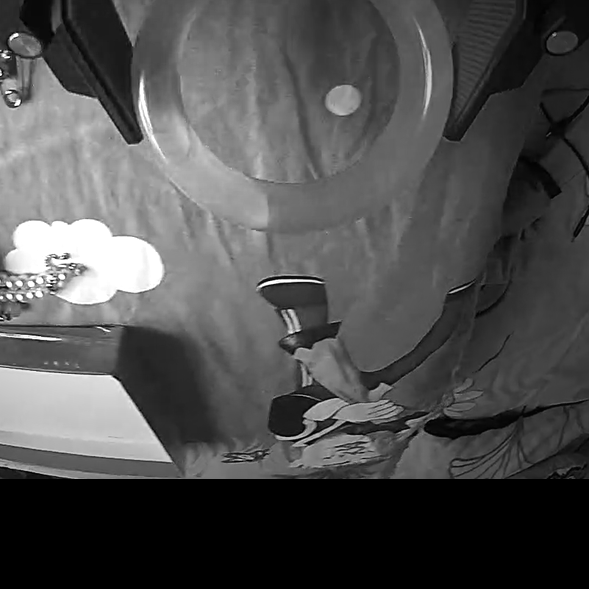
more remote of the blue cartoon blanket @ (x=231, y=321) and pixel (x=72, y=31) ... The blue cartoon blanket @ (x=231, y=321)
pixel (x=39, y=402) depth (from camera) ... 29.8 centimetres
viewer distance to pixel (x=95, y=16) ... 7.4 centimetres
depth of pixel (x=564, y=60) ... 30.7 centimetres
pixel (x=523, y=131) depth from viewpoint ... 17.5 centimetres
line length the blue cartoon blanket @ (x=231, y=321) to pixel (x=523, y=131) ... 17.5 centimetres
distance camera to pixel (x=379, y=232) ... 20.5 centimetres
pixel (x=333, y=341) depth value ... 25.8 centimetres
